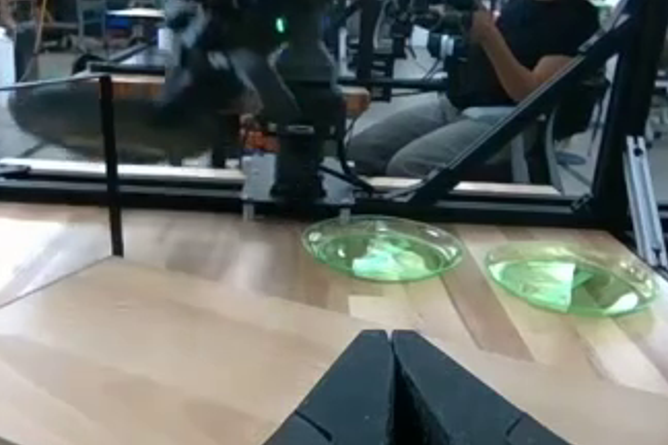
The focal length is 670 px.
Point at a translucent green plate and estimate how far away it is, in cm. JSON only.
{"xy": [392, 250], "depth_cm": 69.7}
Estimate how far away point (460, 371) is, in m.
0.09
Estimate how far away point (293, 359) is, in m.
0.39
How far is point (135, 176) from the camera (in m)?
0.84
